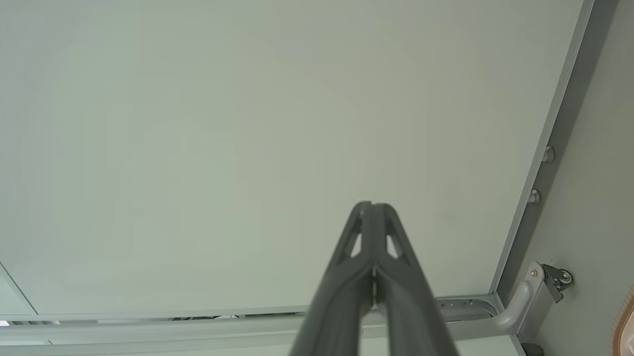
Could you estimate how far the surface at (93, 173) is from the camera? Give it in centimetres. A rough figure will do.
72 centimetres
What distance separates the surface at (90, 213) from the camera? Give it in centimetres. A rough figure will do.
77 centimetres
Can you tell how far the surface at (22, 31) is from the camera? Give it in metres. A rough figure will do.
0.59 metres
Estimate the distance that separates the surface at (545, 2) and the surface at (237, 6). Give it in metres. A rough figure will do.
0.50 metres
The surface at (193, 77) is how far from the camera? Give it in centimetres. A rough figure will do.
62 centimetres
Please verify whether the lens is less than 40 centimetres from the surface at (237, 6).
no
